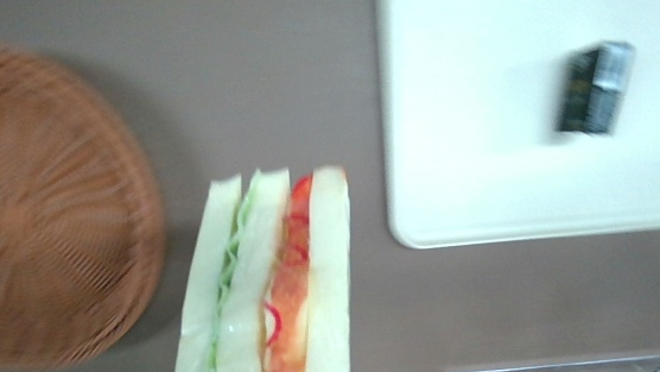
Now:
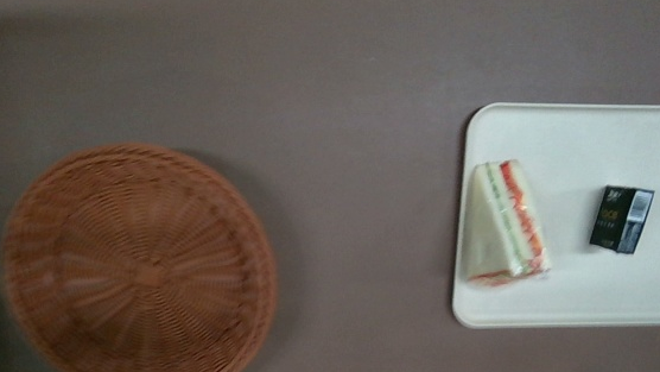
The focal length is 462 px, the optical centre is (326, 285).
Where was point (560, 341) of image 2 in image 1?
[532, 260]
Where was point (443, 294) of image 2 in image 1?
[379, 211]
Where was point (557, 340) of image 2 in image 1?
[527, 259]
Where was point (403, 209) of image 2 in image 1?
[314, 107]
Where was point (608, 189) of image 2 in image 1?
[575, 55]
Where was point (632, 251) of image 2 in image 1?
[608, 130]
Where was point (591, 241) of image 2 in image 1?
[562, 128]
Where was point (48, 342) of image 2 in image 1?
out of view
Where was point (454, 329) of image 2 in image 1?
[397, 254]
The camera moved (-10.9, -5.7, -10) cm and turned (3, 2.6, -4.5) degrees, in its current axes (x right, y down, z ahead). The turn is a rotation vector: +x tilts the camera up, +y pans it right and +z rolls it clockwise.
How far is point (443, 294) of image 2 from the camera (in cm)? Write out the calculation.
Match in image 1: (379, 211)
Lens distortion: small
Without the rotation = (379, 211) rotated by (-3, -2.6, 4.5) degrees = (362, 239)
Disparity in x = 362 - 443 = -81 px
Pixels from centre = 362 - 326 = 36 px
Depth = (focal length * move right - pixels from centre * move ahead) / disparity = (462 * (-10.9) - 36 * (-10)) / (-81) = (-5035.8 - (-360)) / (-81) = -4675.8 / (-81) = 57.7 cm
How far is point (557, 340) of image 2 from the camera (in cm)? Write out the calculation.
Match in image 1: (527, 259)
Lens distortion: small
Without the rotation = (527, 259) rotated by (-3, -2.6, 4.5) degrees = (503, 298)
Disparity in x = 503 - 557 = -54 px
Pixels from centre = 503 - 326 = 177 px
Depth = (focal length * move right - pixels from centre * move ahead) / disparity = (462 * (-10.9) - 177 * (-10)) / (-54) = (-5035.8 - (-1770)) / (-54) = -3265.8 / (-54) = 60.5 cm
